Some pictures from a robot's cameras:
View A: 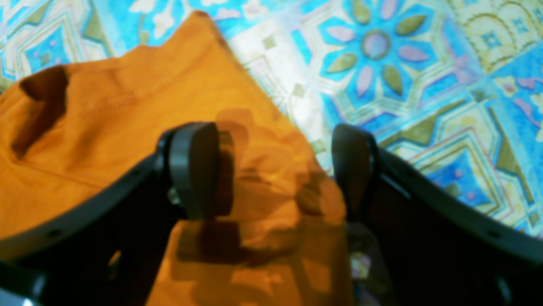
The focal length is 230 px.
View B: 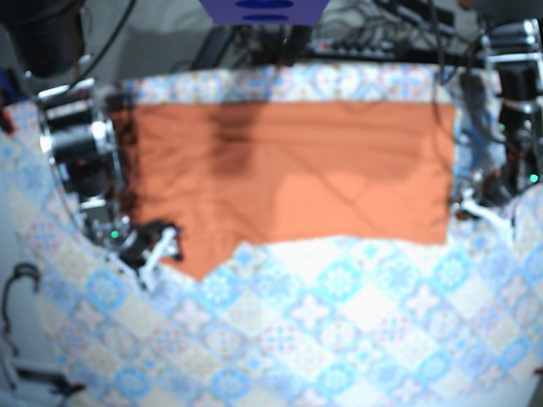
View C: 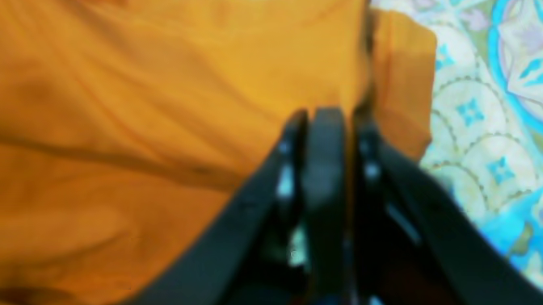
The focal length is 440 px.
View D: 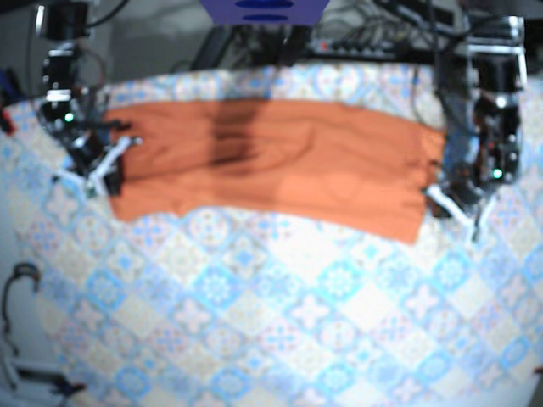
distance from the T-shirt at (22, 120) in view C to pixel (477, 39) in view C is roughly 0.18 meters
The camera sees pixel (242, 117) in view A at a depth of 0.11 meters.
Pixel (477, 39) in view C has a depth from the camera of 0.19 meters.
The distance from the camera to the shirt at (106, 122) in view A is 0.13 meters.
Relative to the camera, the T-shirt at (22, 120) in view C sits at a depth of 0.15 meters.
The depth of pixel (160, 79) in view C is 0.16 meters.
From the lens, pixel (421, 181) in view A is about 0.07 meters away.
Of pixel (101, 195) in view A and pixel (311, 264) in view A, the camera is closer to pixel (101, 195) in view A.
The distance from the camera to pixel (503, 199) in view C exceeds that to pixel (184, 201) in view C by 0.02 meters.
